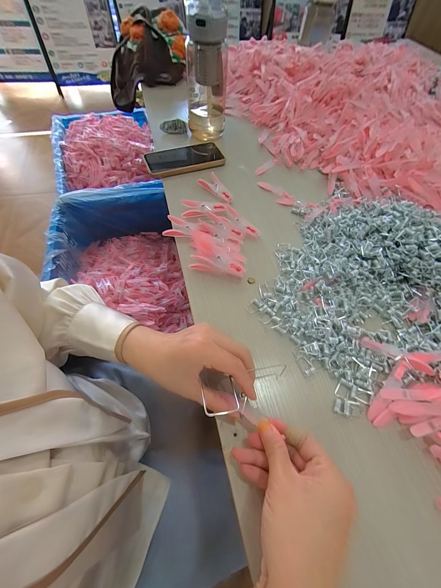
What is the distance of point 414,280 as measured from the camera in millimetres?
346

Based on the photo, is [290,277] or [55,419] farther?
[290,277]

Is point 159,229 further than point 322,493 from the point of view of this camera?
Yes

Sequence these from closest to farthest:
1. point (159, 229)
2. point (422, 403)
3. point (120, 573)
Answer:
point (422, 403)
point (120, 573)
point (159, 229)

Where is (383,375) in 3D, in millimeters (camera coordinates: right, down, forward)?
(197, 98, 290)

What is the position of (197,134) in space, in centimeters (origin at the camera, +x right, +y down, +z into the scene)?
(-5.2, -36.0, 54.3)

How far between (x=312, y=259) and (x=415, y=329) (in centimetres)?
16.5

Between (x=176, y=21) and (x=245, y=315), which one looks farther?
(x=176, y=21)

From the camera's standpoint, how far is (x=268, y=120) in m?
0.583

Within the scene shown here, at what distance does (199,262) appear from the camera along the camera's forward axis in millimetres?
347

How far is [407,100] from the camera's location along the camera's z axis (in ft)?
2.195

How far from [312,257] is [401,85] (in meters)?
0.745

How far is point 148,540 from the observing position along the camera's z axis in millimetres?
340

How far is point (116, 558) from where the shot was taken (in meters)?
0.307

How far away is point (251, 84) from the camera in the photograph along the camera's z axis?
2.128 feet

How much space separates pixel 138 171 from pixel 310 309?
1000 mm

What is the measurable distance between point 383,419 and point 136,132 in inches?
52.90

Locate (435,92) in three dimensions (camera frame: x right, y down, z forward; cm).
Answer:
(63.0, -59.0, 70.8)

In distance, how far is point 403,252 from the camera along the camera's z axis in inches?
13.79

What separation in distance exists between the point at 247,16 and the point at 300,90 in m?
2.156

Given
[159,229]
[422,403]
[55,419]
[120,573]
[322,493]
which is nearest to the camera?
[322,493]

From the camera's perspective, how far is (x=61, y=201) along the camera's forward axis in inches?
34.98

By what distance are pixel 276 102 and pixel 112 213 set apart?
711mm
